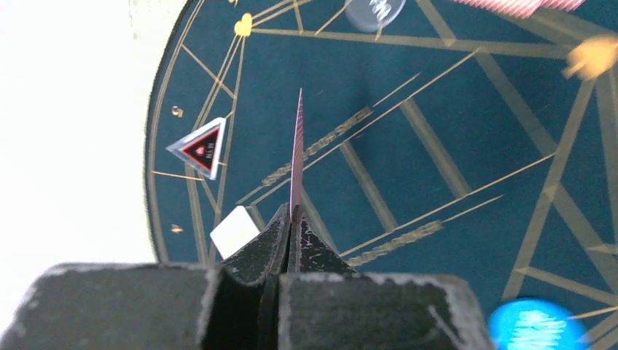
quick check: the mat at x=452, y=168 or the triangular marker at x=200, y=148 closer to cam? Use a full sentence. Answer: In this photo, of the mat at x=452, y=168 and the triangular marker at x=200, y=148, the one closer to the camera is the mat.
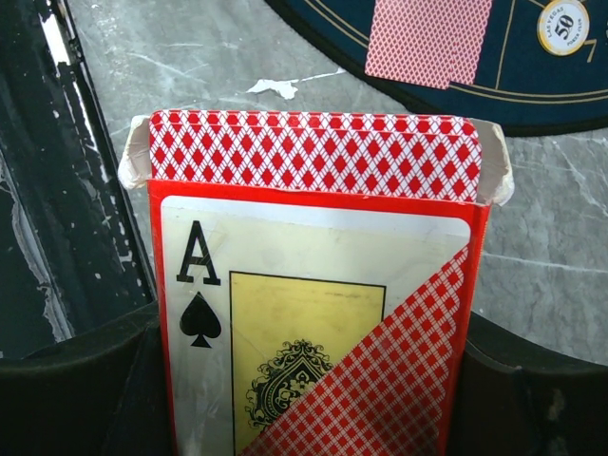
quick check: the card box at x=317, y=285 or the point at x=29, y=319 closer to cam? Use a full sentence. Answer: In this photo, of the card box at x=317, y=285 and the point at x=29, y=319, the one closer to the camera is the card box at x=317, y=285.
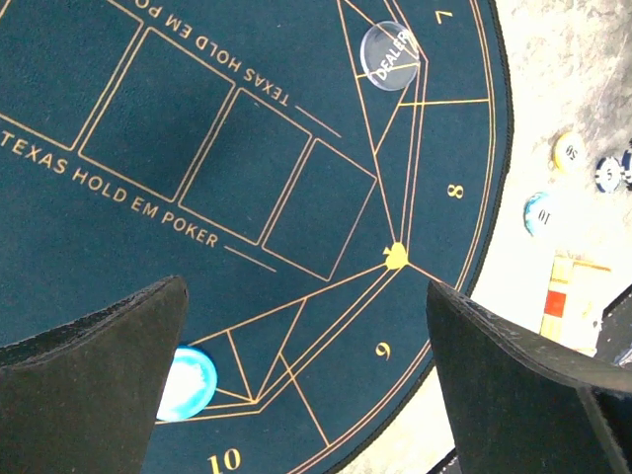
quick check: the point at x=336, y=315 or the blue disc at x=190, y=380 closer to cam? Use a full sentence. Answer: In this photo, of the point at x=336, y=315 and the blue disc at x=190, y=380, the one closer to the camera is the blue disc at x=190, y=380.
